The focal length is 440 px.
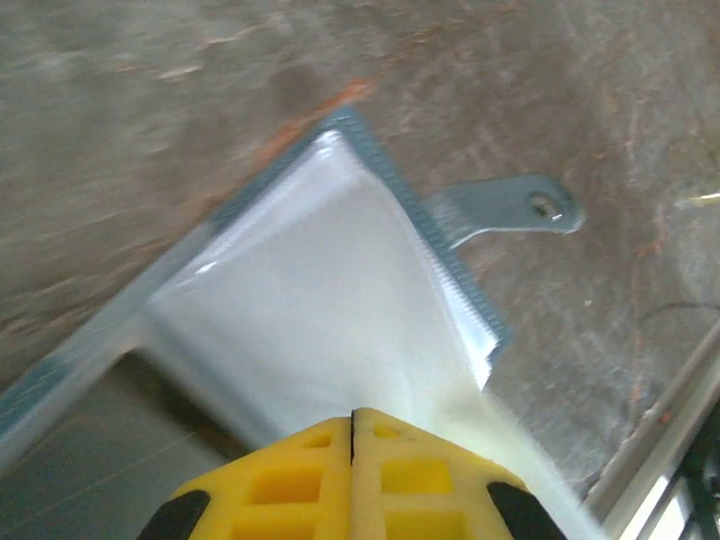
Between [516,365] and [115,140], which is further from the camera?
[516,365]

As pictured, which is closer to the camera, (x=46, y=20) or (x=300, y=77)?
(x=46, y=20)

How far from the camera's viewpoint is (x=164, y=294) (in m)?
0.103

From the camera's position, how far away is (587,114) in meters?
0.238

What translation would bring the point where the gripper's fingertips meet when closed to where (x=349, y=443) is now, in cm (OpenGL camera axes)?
(-0.2, 0.5, 1.8)

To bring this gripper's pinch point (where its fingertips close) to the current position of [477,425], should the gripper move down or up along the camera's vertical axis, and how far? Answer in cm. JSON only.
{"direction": "down", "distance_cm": 2.4}

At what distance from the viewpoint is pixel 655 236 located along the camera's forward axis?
10.74 inches

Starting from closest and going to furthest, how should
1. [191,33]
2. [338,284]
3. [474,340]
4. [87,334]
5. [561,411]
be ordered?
[87,334], [191,33], [338,284], [474,340], [561,411]

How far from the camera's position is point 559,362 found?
197 millimetres

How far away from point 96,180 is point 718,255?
0.415m

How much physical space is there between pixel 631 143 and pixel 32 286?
30.6 centimetres

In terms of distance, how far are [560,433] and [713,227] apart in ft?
0.855

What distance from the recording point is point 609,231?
23.7cm

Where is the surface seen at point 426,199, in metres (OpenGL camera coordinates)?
(0.026, 0.026, -0.159)

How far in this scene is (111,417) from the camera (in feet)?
0.308

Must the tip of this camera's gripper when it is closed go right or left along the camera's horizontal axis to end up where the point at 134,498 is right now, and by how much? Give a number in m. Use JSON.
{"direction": "left", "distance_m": 0.049}

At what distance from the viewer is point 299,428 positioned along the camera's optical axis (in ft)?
0.423

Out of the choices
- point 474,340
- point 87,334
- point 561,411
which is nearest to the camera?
point 87,334

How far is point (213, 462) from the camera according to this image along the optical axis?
0.355 ft

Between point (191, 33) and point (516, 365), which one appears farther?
point (516, 365)

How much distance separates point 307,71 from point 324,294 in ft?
0.224

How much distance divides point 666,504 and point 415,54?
271 millimetres

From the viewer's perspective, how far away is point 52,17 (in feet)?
0.318

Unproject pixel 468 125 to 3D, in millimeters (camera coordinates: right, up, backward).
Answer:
(46, 59, -177)

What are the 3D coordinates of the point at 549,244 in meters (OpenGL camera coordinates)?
(0.089, 0.012, -0.202)

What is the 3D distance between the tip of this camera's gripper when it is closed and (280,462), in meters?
0.027

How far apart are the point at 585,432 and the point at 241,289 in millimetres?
176
